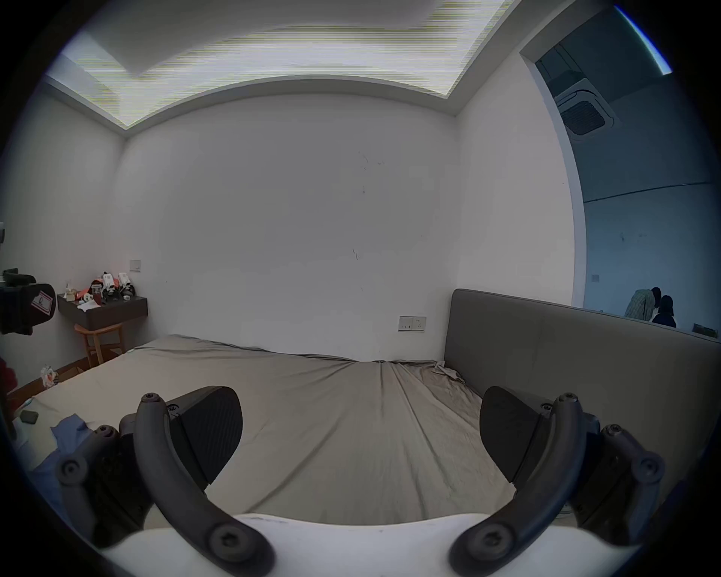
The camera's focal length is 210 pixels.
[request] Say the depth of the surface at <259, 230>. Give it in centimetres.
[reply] Approx. 120 cm.
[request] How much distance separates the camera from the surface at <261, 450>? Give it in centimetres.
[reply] Approx. 47 cm.
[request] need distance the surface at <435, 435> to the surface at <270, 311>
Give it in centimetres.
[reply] Approx. 110 cm.
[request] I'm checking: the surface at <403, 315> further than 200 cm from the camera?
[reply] No.
